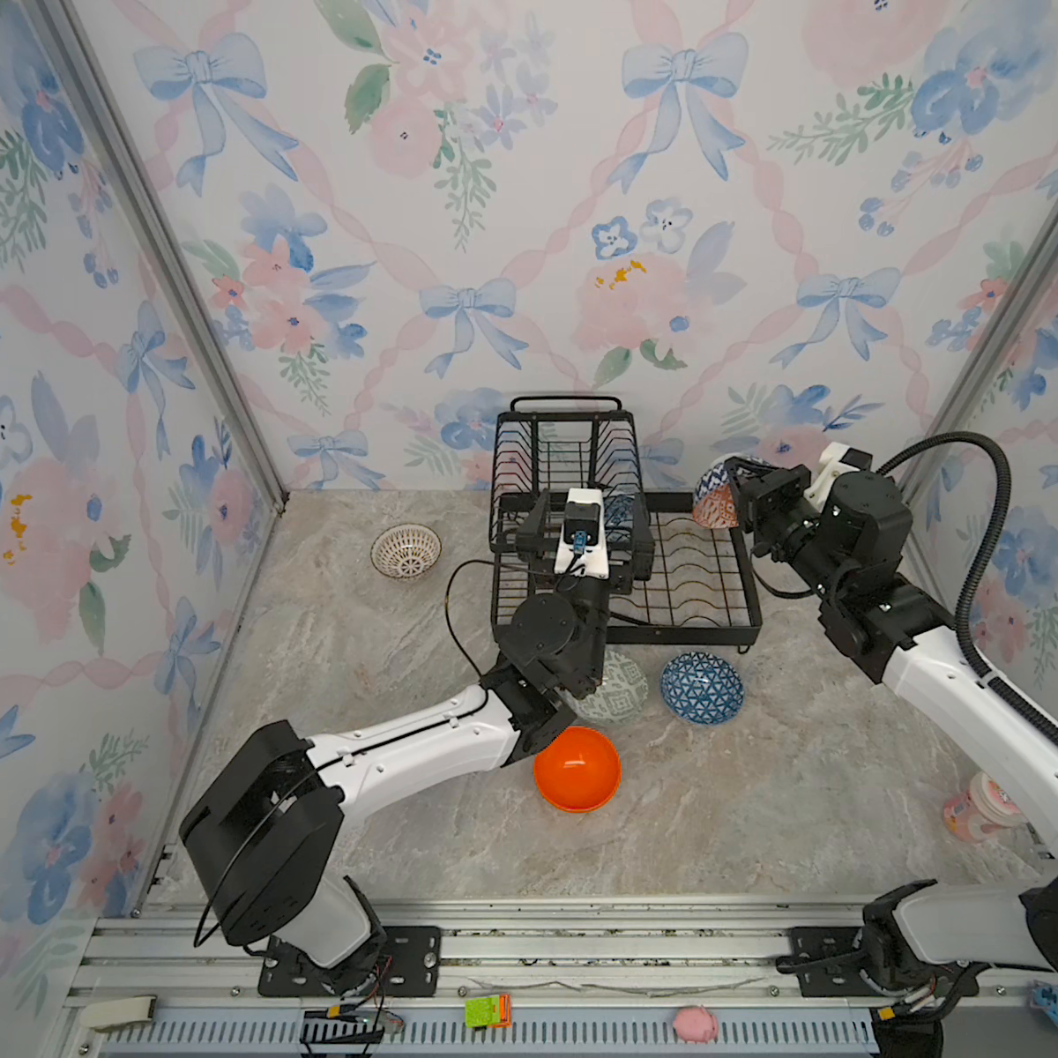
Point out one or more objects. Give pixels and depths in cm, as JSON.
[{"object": "dark blue patterned bowl", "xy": [698, 688], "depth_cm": 96.7}, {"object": "white lattice bowl", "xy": [398, 550], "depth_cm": 111.0}]
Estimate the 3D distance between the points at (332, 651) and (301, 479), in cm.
39.4
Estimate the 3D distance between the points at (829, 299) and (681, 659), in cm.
57.2
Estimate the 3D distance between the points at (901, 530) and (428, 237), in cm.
71.8
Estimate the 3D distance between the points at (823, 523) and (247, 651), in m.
0.860
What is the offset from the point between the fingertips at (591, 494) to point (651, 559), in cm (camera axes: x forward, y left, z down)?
-4.4, -5.8, 7.0
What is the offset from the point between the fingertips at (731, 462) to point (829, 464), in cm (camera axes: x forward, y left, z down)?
-6.1, -8.6, 1.1
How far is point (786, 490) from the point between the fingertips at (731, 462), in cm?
10.7
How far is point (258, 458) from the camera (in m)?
1.169
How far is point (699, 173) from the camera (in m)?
0.843
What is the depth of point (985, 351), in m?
0.994
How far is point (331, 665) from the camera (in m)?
1.007
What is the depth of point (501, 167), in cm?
83.6
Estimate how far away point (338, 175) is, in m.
0.846
